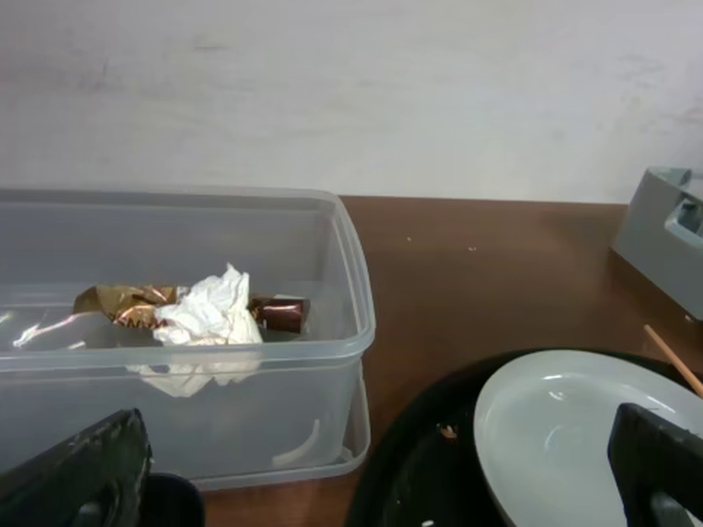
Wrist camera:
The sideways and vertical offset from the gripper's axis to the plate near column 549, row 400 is 119 mm right and 164 mm down.
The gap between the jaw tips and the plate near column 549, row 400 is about 278 mm.
